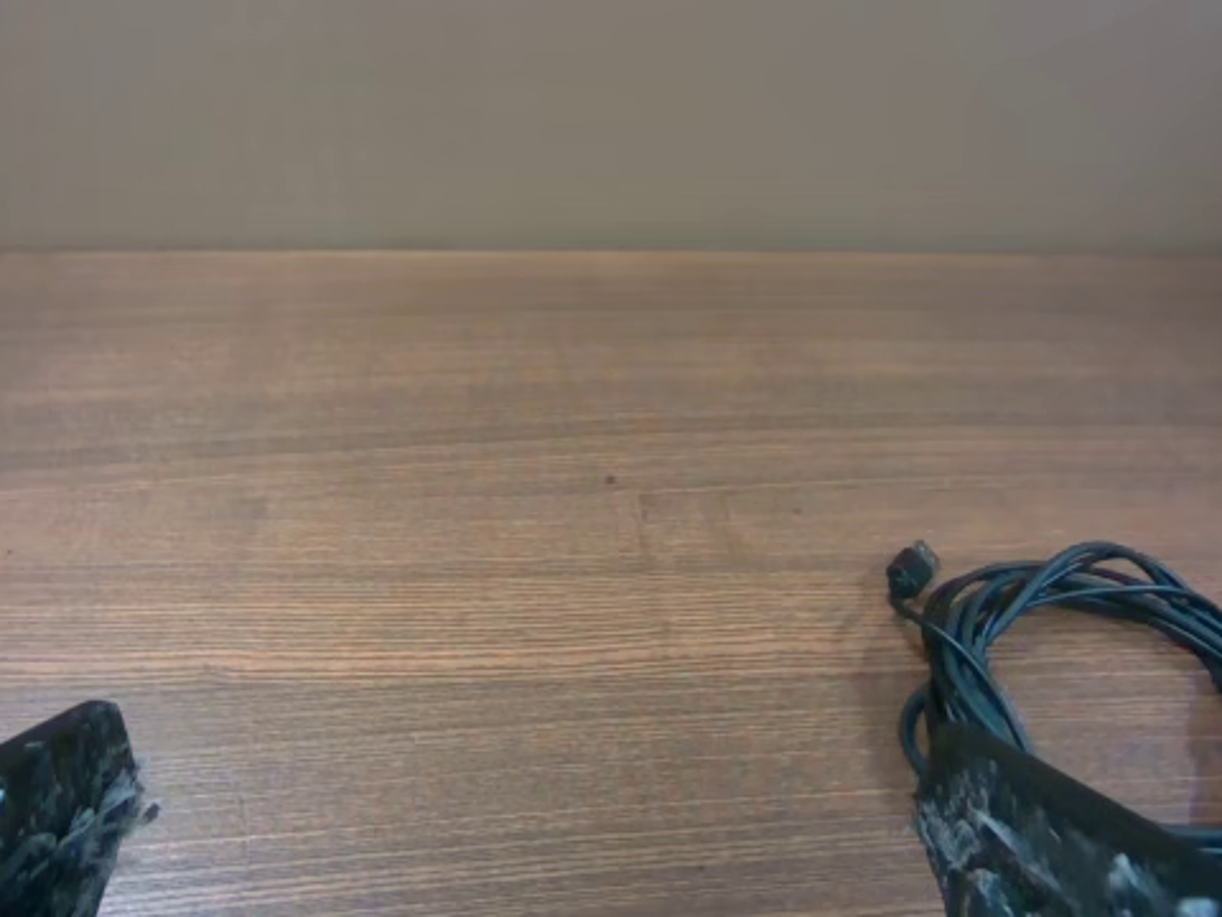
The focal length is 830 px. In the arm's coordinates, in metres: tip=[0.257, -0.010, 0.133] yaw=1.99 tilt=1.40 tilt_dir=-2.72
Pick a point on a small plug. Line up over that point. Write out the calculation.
Small plug: at (912, 564)
Where the gripper would land: below the image
Gap right in the image ~ 0.149 m
Gap up in the image ~ 0.183 m
Image right, in the arm's axes = (cos(yaw), sin(yaw)) = (cos(1.99), sin(1.99)) = (-0.407, 0.913)
Image up, in the arm's axes = (-sin(yaw), cos(yaw)) = (-0.913, -0.407)
Move = gap right * image right + gap up * image up = 0.149 * (-0.407, 0.913) + 0.183 * (-0.913, -0.407) = (-0.228, 0.062) m
New position = tip + move = (0.257, -0.010) + (-0.228, 0.062) = (0.029, 0.052) m
Distance to move = sqrt((-0.228)**2 + 0.062**2) = 0.236 m
Lined up already (within 0.02 m)? 0.236 >= 0.02, so no
